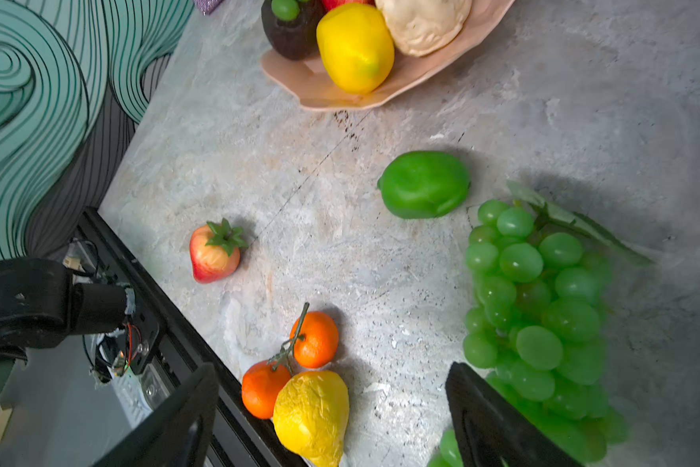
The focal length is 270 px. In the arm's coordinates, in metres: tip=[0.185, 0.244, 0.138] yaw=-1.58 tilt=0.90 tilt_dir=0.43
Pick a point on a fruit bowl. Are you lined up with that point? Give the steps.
Fruit bowl: pixel (303, 76)
Where the gripper would land if it went straight down: (409, 347)
Gap right in the picture ≈ -0.078 m
Gap up in the picture ≈ 0.246 m
Picture right, in the arm's axes = (cos(yaw), sin(yaw)) = (cos(-1.58), sin(-1.58)) = (-0.009, -1.000)
Picture up, in the arm's axes = (-sin(yaw), cos(yaw)) = (1.000, -0.009)
Move = gap right · picture right + gap up · picture up = -0.078 · (-0.009, -1.000) + 0.246 · (1.000, -0.009) = (0.247, 0.076) m
New position = tip + move = (0.185, 0.244) + (0.247, 0.076) = (0.432, 0.320) m
Length of the move = √(0.247² + 0.076²) = 0.258 m
Lined up (within 0.02 m)? 0.258 ≥ 0.02, so no
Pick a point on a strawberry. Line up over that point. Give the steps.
Strawberry: pixel (216, 243)
Where the gripper would land if it went straight down: (409, 347)
Gap right in the picture ≈ -0.182 m
Gap up in the picture ≈ 0.089 m
Picture right, in the arm's axes = (cos(yaw), sin(yaw)) = (cos(-1.58), sin(-1.58)) = (-0.009, -1.000)
Picture up, in the arm's axes = (-sin(yaw), cos(yaw)) = (1.000, -0.009)
Move = gap right · picture right + gap up · picture up = -0.182 · (-0.009, -1.000) + 0.089 · (1.000, -0.009) = (0.091, 0.181) m
New position = tip + move = (0.185, 0.244) + (0.091, 0.181) = (0.276, 0.425) m
Length of the move = √(0.091² + 0.181²) = 0.203 m
Lined up before the move (within 0.02 m)? 0.203 ≥ 0.02, so no
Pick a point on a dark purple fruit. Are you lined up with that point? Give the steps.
Dark purple fruit: pixel (292, 37)
Where the gripper would land if it went straight down: (409, 347)
Gap right in the picture ≈ -0.068 m
Gap up in the picture ≈ 0.255 m
Picture right, in the arm's axes = (cos(yaw), sin(yaw)) = (cos(-1.58), sin(-1.58)) = (-0.009, -1.000)
Picture up, in the arm's axes = (-sin(yaw), cos(yaw)) = (1.000, -0.009)
Move = gap right · picture right + gap up · picture up = -0.068 · (-0.009, -1.000) + 0.255 · (1.000, -0.009) = (0.256, 0.066) m
New position = tip + move = (0.185, 0.244) + (0.256, 0.066) = (0.441, 0.310) m
Length of the move = √(0.256² + 0.066²) = 0.264 m
Lined up (within 0.02 m)? 0.264 ≥ 0.02, so no
